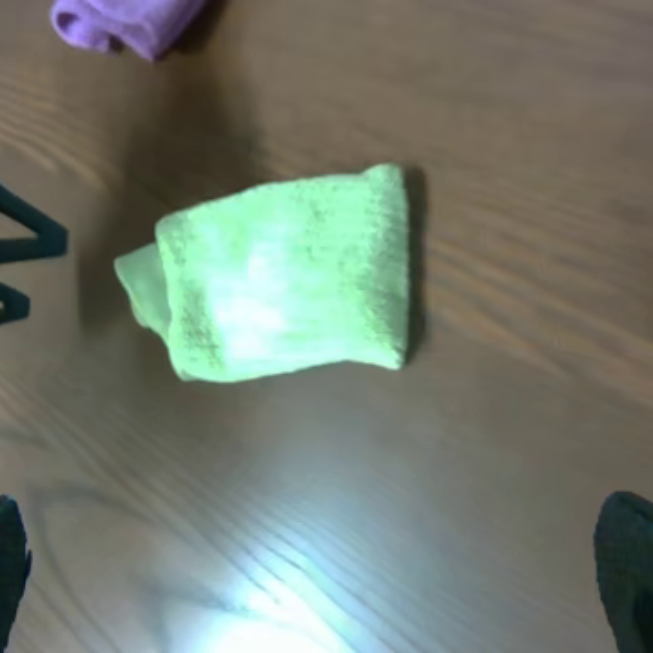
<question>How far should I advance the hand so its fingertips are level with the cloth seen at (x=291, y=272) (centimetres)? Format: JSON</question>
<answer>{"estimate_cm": 24}</answer>
